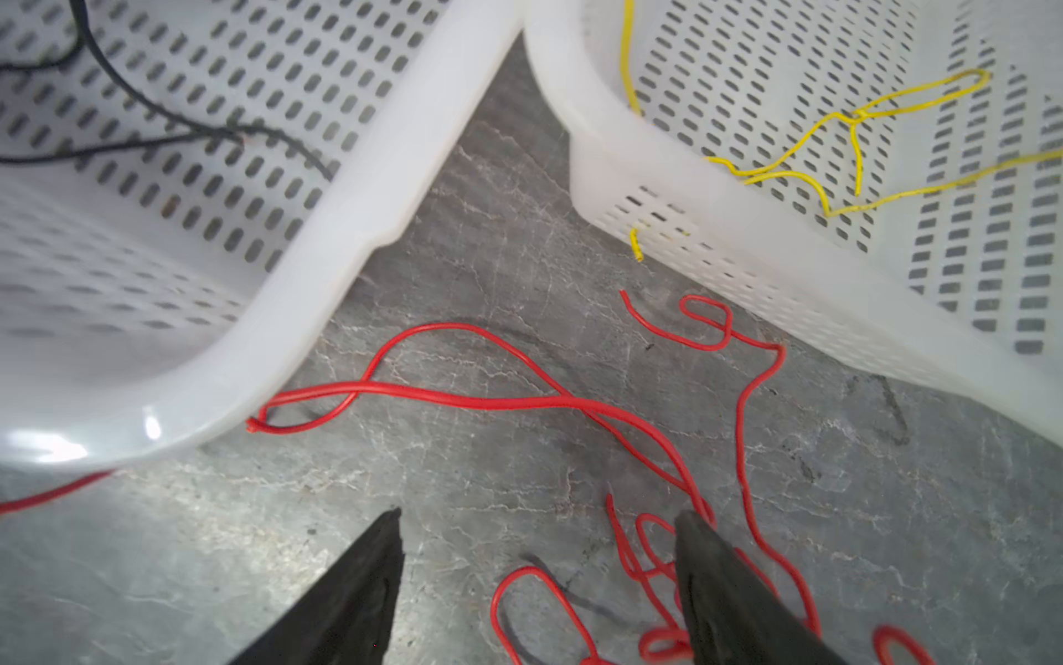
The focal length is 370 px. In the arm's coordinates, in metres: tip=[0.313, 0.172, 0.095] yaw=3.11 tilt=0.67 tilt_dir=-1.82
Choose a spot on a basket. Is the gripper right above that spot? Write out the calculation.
Basket: at (182, 259)
Spot straight below the gripper: (502, 469)
Gap right in the picture ≈ -0.140 m
Gap up in the picture ≈ 0.087 m
Picture right, in the arm's axes = (cos(yaw), sin(yaw)) = (cos(3.11), sin(3.11)) = (-1.000, 0.032)
Picture up, in the arm's axes = (-sin(yaw), cos(yaw)) = (-0.032, -1.000)
Move = gap right × picture right + gap up × picture up = -0.140 × (-1.000, 0.032) + 0.087 × (-0.032, -1.000) = (0.137, -0.091) m
New position = tip + move = (0.313, 0.172) + (0.137, -0.091) = (0.450, 0.081) m
Distance to move = √(0.137² + (-0.091)²) = 0.164 m
Lined up (within 0.02 m)? 0.164 ≥ 0.02, so no
